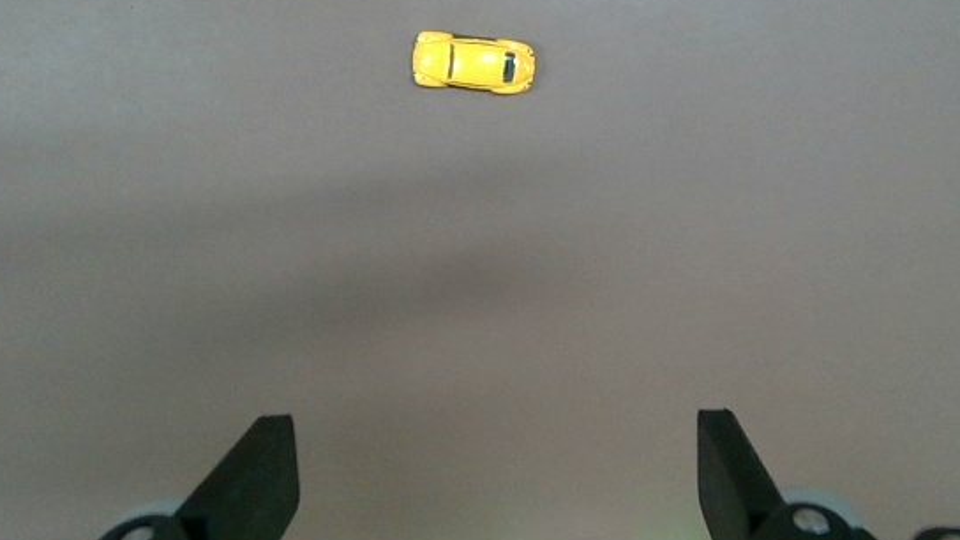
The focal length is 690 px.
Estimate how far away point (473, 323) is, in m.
0.649
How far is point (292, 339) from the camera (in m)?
0.659
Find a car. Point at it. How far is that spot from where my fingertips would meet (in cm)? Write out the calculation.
Where the fingertips would meet: at (499, 422), depth ≈ 16.4 cm
Car: at (498, 66), depth ≈ 58.2 cm
Forward = object depth - fingertip depth = 58.2 - 16.4 = 41.8 cm
Right of the fingertips ≈ -2.8 cm
Down from the fingertips ≈ -15.1 cm
Distance = √(forward² + right² + down²) = √(41.8² + (-2.8)² + (-15.1)²) = 44.5 cm
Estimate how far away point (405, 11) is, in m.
0.604
